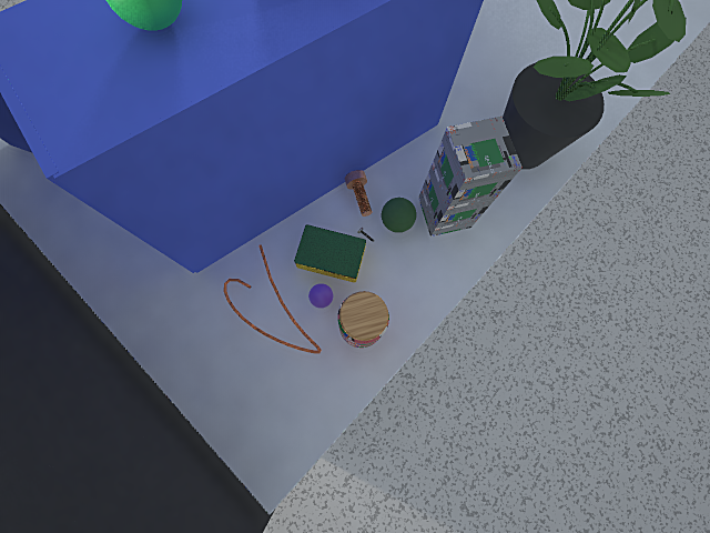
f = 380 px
the box at 467,174 distance to camera ... 46.7 cm
farther from lens, the ball at 398,214 or the spot at pixel 670,265 ... The spot at pixel 670,265
the spot at pixel 643,162 depth value ... 152.5 cm
the sponge at 330,253 distance from lens ... 61.2 cm
greater camera distance (the spot at pixel 363,191, the spot at pixel 69,143) ... The spot at pixel 363,191
the spot at pixel 325,439 z distance from camera ... 57.1 cm
